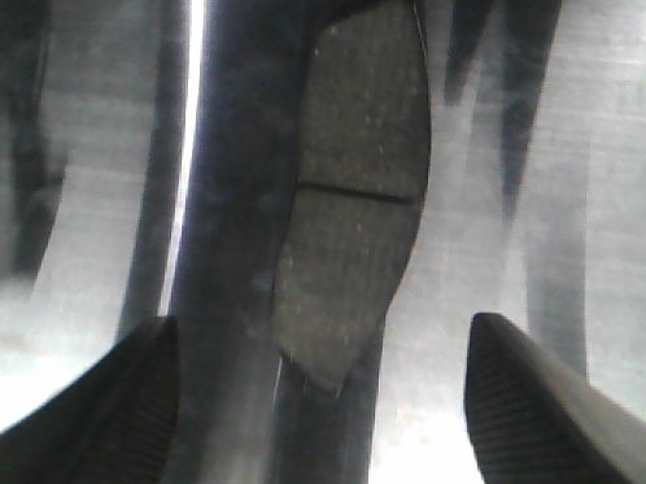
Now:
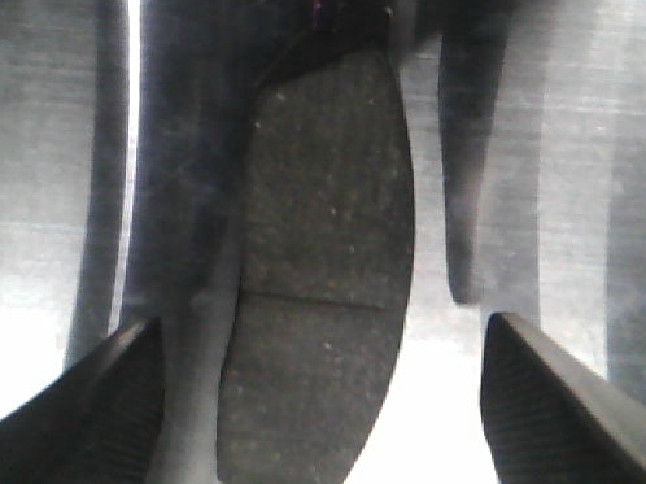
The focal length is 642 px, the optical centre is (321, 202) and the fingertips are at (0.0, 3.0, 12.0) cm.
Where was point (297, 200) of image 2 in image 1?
[342, 110]
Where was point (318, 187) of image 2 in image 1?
[357, 100]
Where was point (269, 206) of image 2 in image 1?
[320, 114]
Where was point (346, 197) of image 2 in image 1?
[378, 109]
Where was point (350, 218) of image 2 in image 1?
[380, 125]
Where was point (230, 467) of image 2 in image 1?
[279, 327]
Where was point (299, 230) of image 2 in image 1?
[342, 133]
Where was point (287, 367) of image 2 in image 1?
[328, 245]
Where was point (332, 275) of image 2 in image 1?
[365, 170]
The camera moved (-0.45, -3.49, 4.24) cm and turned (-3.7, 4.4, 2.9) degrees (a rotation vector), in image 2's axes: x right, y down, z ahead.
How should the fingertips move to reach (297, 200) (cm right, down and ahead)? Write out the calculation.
Match in image 1: (342, 110)
Lens distortion: small
With the camera's turn undone = (342, 110) rotated by (3.7, -4.4, -2.9) degrees = (287, 67)
Disparity in y = 67 - 200 = -133 px
Pixels from centre = 67 - 202 = -135 px
Depth = (focal length * move down - pixels from centre * move ahead) / disparity = (642 * (-3.49) - (-135) * 4.24) / (-133) = (-2240.58 - (-572.4)) / (-133) = -1668.18 / (-133) = 12.5 cm
Right of the camera = (x - centre x) * depth / focal length = (297 - 321) * 12.5 / 642 = -0.5 cm
Down from the camera = (y - centre y) * depth / focal length = (200 - 202) * 12.5 / 642 = 0.0 cm
From the fingertips = (right, down, depth) - fingertips = (-0.5, 0.0, 12.5) - (0.0, 3.0, 12.0) = (-0.5, -3.0, 0.5) cm
Would closing now pinch that exact spot? no
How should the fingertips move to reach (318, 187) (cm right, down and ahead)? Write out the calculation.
Match in image 1: (357, 100)
Lens distortion: small
With the camera's turn undone = (357, 100) rotated by (3.7, -4.4, -2.9) degrees = (301, 57)
Disparity in y = 57 - 187 = -130 px
Pixels from centre = 57 - 202 = -145 px
Depth = (focal length * move down - pixels from centre * move ahead) / disparity = (642 * (-3.49) - (-145) * 4.24) / (-130) = (-2240.58 - (-614.8)) / (-130) = -1625.78 / (-130) = 12.5 cm
Right of the camera = (x - centre x) * depth / focal length = (318 - 321) * 12.5 / 642 = -0.1 cm
Down from the camera = (y - centre y) * depth / focal length = (187 - 202) * 12.5 / 642 = -0.3 cm
From the fingertips = (right, down, depth) - fingertips = (-0.1, -0.3, 12.5) - (0.0, 3.0, 12.0) = (-0.1, -3.3, 0.5) cm
Would closing now pinch that exact spot? no
